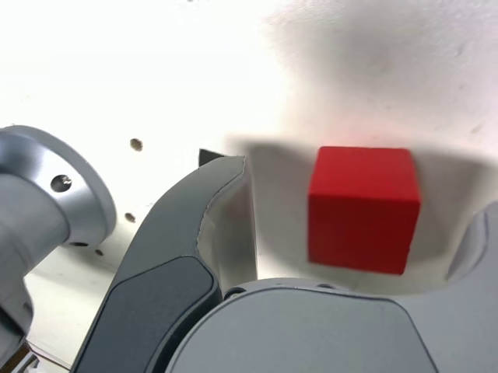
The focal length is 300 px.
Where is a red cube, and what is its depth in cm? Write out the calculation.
Position in the image: (363, 196)
Opposite edges: (308, 208), (419, 212)
Size in the image = √((419 - 308)² + (212 - 208)²) = 111 px
True size ≈ 3.7 cm
Distance = focal length · true size / size in the image = 300 · 3.7 / 111 = 10.0 cm
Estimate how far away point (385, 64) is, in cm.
11.9
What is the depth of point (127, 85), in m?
0.160
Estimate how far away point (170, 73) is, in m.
0.149
